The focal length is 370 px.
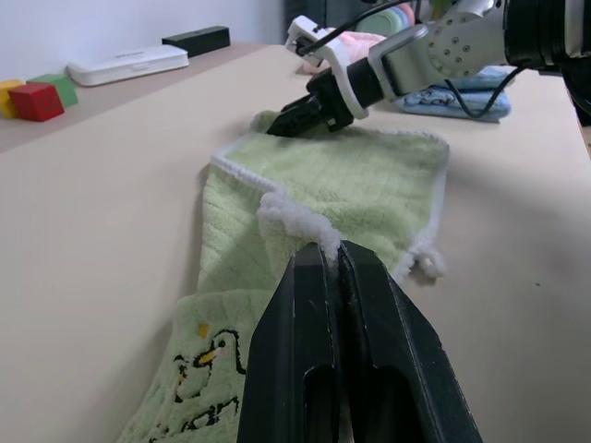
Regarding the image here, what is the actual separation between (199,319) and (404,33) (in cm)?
32.2

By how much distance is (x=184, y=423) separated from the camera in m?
0.149

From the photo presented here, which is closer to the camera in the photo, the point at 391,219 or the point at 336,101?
the point at 391,219

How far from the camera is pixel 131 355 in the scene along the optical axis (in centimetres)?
18.6

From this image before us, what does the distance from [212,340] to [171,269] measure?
0.256ft

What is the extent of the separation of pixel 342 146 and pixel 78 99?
16.92 inches

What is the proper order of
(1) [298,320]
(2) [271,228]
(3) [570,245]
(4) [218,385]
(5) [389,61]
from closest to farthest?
1. (1) [298,320]
2. (2) [271,228]
3. (4) [218,385]
4. (3) [570,245]
5. (5) [389,61]

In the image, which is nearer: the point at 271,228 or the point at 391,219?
the point at 271,228

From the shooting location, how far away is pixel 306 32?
35.1 cm

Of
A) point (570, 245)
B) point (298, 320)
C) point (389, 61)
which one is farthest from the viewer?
point (389, 61)

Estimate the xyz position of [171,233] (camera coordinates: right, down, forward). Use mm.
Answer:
(-93, 8, 270)

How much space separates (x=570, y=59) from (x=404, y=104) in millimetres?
214

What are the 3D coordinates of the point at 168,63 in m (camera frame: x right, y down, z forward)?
(-0.234, -0.295, 0.664)

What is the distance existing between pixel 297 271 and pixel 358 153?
31.2cm

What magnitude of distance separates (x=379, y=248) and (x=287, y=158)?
0.501ft

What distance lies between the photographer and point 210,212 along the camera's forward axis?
27.2cm

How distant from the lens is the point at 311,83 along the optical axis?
0.389 metres

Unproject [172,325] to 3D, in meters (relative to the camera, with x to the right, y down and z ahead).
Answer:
(-0.069, 0.057, 0.202)

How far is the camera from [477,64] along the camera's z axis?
1.028 ft

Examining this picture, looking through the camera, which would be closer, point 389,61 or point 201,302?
point 201,302

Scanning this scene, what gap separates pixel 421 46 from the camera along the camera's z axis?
330 mm

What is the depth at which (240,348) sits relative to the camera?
0.566 feet

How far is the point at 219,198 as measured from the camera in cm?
28.7
